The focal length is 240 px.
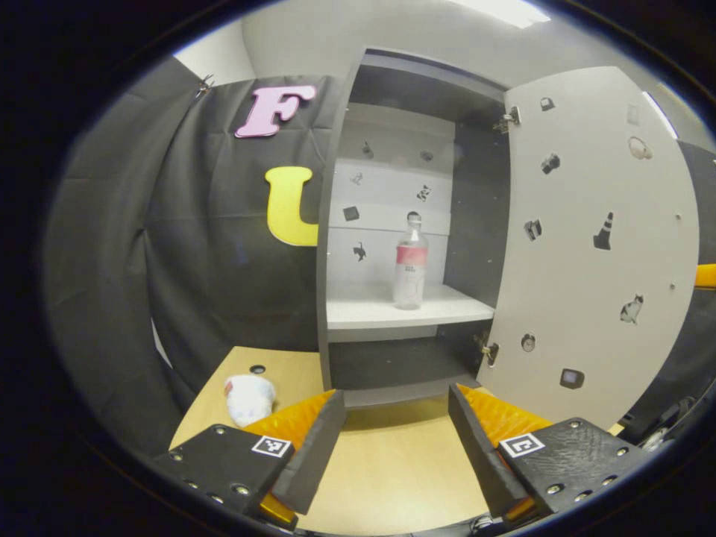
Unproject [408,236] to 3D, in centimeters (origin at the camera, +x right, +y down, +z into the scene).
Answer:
(9.9, -7.4, 46.1)

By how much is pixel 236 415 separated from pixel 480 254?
0.72 metres

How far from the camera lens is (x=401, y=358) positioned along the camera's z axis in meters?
0.59

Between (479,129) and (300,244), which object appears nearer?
(479,129)

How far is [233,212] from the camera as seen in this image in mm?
747

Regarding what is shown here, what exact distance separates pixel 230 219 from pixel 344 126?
513 mm

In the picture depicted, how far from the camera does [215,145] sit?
2.268 feet

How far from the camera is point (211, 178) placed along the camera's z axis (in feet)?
2.33

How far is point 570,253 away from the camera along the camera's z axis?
0.847ft

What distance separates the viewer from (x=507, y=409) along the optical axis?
0.290 ft

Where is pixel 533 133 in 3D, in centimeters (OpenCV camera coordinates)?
(32.6, -30.9, 29.7)

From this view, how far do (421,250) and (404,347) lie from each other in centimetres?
36.3

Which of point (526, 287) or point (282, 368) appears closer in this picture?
point (526, 287)

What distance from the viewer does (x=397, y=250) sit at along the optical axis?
0.47 meters

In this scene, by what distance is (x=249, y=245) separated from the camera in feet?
2.54

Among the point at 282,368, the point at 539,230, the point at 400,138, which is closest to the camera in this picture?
the point at 539,230

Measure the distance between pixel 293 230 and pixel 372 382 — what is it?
589 mm

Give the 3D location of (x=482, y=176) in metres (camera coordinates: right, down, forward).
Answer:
(0.305, -0.269, 0.499)

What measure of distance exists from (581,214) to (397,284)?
14.85 inches

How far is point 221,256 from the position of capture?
759mm

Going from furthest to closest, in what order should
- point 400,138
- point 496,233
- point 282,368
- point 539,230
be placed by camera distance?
point 282,368 > point 400,138 > point 496,233 > point 539,230

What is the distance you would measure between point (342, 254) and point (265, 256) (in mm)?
310

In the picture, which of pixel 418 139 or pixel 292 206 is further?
pixel 292 206
